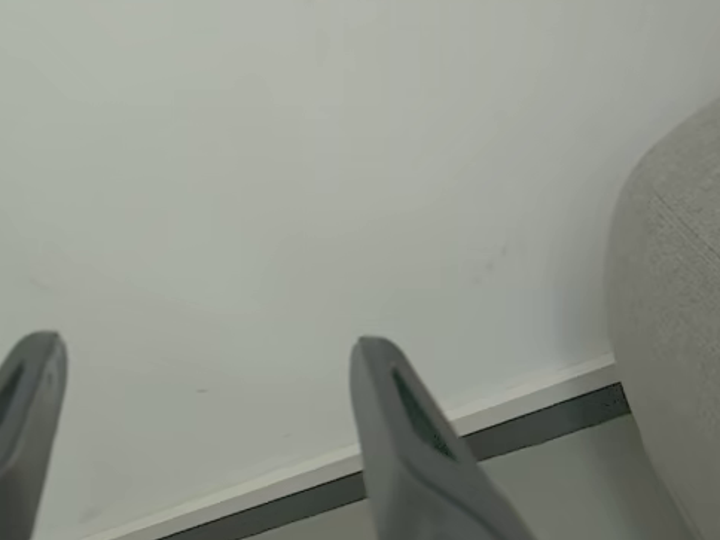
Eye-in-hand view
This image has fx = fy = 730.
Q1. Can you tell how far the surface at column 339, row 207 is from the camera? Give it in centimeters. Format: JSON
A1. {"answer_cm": 61}

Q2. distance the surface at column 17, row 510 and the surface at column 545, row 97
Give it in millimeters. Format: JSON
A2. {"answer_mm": 554}

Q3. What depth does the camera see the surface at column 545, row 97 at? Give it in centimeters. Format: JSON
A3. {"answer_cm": 58}

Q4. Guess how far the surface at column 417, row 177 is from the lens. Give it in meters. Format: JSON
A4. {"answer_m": 0.60}

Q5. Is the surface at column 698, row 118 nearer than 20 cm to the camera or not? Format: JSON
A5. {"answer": false}

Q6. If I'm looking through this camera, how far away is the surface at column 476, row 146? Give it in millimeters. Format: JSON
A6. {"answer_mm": 593}

